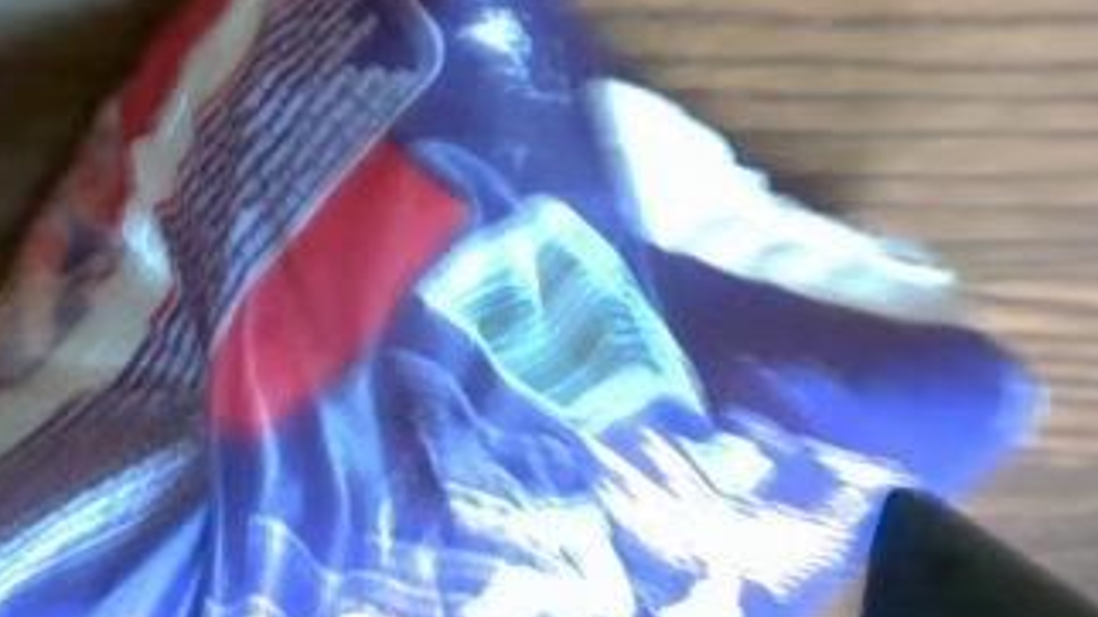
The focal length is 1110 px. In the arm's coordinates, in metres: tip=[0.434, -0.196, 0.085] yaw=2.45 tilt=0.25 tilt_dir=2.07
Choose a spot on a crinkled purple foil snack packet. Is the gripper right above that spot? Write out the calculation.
Crinkled purple foil snack packet: at (431, 414)
Going straight down, the gripper lands at: (336, 348)
Error right in the picture ≈ 0.010 m
Error up in the picture ≈ -0.009 m
Picture right, in the arm's axes = (cos(yaw), sin(yaw)) = (cos(2.45), sin(2.45)) = (-0.770, 0.638)
Picture up, in the arm's axes = (-sin(yaw), cos(yaw)) = (-0.638, -0.770)
Move = error right × picture right + error up × picture up = 0.010 × (-0.770, 0.638) + (-0.009) × (-0.638, -0.770) = (-0.002, 0.013) m
Goal = tip + move = (0.434, -0.196) + (-0.002, 0.013) = (0.432, -0.183) m
Distance to move = √((-0.002)² + 0.013²) = 0.013 m
Lined up (within 0.02 m)? 0.013 < 0.02, so yes
